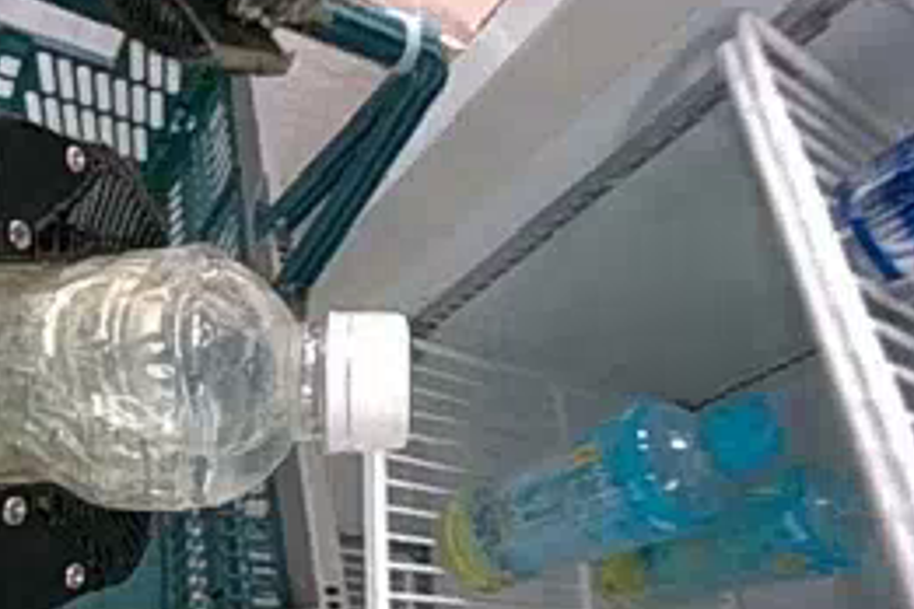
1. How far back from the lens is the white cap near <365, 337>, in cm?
16
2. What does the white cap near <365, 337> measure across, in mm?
17
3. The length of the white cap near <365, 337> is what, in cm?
3
